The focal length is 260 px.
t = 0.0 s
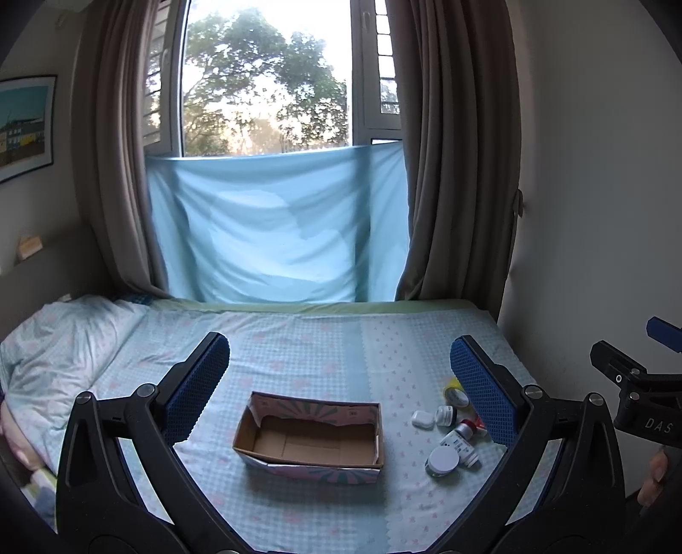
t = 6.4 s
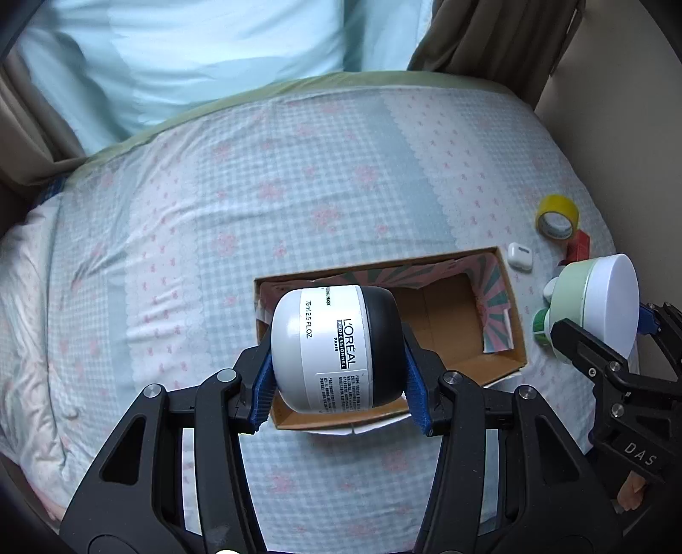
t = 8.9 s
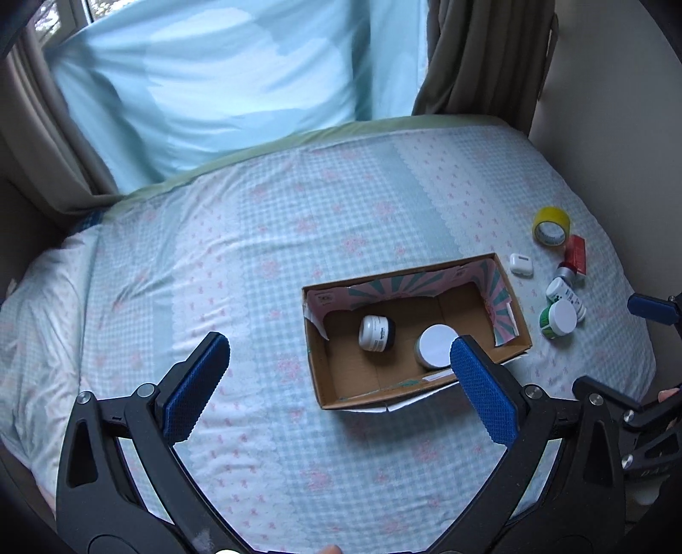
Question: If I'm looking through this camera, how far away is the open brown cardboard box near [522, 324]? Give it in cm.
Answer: Maybe 32.2 cm.

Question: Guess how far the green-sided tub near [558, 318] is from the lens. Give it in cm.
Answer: Its depth is about 35.6 cm.

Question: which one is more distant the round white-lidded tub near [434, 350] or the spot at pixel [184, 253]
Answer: The spot at pixel [184, 253], I'd say.

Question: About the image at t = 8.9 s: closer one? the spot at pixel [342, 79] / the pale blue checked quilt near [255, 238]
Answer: The pale blue checked quilt near [255, 238] is in front.

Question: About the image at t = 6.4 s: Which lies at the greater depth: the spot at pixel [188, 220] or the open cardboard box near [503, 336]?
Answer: The farther one is the spot at pixel [188, 220].

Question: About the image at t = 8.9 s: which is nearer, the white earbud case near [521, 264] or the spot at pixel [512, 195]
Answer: That would be the white earbud case near [521, 264].

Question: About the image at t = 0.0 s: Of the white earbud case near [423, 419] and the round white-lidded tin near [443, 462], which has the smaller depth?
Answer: I'd say the round white-lidded tin.

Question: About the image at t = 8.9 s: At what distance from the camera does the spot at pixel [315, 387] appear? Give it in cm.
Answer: Roughly 30.5 cm.

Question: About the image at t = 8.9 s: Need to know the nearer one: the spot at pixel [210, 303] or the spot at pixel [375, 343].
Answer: The spot at pixel [375, 343] is closer.

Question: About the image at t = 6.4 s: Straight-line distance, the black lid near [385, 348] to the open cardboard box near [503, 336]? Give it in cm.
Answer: The distance is about 30.9 cm.

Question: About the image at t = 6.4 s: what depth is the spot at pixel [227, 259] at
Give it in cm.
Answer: Its depth is about 39.9 cm.

